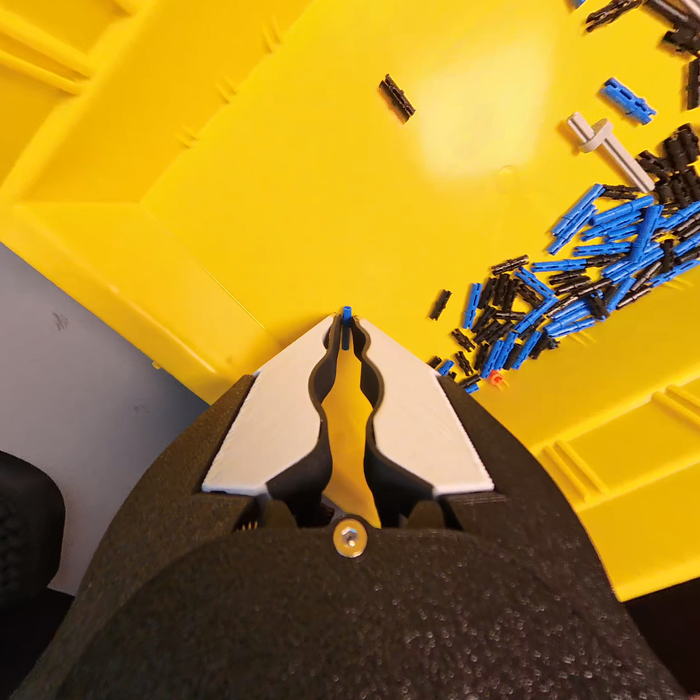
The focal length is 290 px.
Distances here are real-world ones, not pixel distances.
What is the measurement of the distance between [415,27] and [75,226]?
136 millimetres

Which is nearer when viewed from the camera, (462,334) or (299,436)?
(299,436)

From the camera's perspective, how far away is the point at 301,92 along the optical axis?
112mm

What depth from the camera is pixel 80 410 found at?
0.609ft

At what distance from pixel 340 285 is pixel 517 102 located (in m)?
0.099

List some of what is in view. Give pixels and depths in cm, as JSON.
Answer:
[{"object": "small blue pin", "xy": [346, 329], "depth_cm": 13.1}, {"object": "lone black pin", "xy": [397, 99], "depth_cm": 10.9}, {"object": "yellow bin", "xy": [302, 188], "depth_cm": 12.6}]

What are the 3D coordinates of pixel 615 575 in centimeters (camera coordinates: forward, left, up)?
(9.6, -8.7, -7.4)

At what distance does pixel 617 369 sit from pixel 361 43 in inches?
6.72

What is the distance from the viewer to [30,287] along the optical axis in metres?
0.149

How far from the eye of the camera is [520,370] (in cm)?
16.6

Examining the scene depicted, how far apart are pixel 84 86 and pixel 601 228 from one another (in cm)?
18.8

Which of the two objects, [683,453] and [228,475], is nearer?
[228,475]

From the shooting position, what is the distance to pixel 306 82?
110 mm

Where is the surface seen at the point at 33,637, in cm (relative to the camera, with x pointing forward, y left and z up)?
(26.7, 28.8, -26.1)

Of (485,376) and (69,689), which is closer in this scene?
(69,689)

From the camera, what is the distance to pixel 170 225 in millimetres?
132

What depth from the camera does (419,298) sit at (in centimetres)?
14.9

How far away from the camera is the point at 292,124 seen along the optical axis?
4.57 inches
